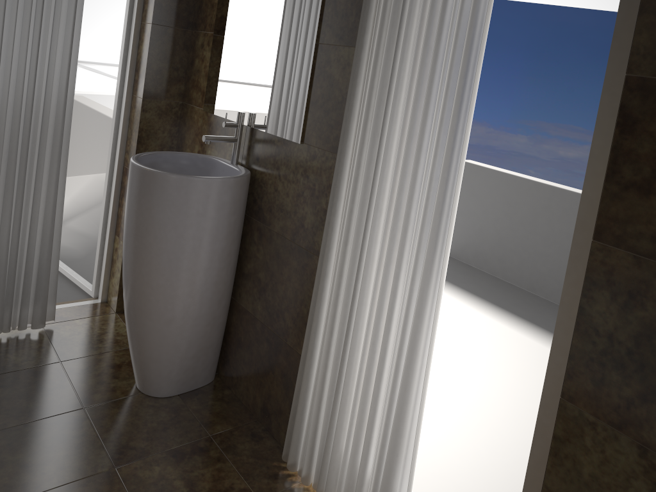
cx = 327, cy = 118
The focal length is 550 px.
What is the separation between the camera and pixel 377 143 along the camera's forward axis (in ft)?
5.40

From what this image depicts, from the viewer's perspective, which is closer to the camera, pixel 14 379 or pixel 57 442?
pixel 57 442

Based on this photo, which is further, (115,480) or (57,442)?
(57,442)

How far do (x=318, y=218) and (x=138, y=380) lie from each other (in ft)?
3.26

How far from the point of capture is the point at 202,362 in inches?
85.4

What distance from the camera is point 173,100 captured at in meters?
2.73

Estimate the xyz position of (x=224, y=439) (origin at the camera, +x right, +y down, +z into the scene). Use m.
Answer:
(-0.37, 1.13, 1.96)

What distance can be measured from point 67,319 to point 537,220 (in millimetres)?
3094

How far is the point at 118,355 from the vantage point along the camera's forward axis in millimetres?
2366

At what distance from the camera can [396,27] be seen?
162 cm

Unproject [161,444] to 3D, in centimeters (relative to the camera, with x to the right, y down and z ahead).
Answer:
(-57, 111, 188)

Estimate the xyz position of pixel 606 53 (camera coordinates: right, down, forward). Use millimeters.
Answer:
(7224, -1691, 14370)

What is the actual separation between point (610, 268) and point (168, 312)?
150 centimetres

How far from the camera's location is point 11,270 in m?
2.34

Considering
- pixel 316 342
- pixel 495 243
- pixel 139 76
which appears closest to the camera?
pixel 316 342

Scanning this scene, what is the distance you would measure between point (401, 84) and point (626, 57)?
575mm

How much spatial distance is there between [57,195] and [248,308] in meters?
0.99

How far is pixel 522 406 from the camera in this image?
2.51 meters

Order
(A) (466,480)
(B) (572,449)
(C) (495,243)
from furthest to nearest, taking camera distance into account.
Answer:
(C) (495,243) > (A) (466,480) > (B) (572,449)

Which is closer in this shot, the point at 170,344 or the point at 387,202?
the point at 387,202

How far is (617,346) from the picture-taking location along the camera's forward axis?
3.70ft

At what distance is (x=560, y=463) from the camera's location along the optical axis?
1.20m

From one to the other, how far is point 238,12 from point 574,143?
14176 mm
